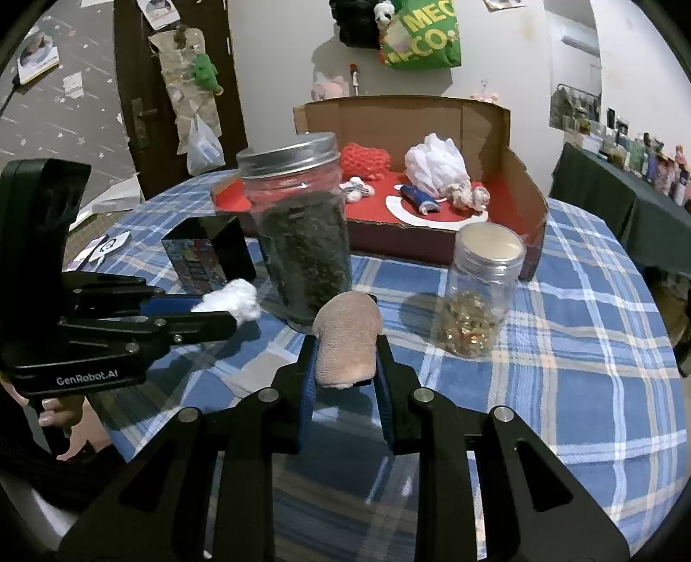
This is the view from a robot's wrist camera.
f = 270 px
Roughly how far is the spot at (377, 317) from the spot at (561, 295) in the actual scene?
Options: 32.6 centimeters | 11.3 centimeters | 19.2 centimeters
19.2 centimeters
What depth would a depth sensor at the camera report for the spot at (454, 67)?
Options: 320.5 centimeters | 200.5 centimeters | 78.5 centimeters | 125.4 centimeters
78.5 centimeters
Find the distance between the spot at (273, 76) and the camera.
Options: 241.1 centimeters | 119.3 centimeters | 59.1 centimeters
119.3 centimeters
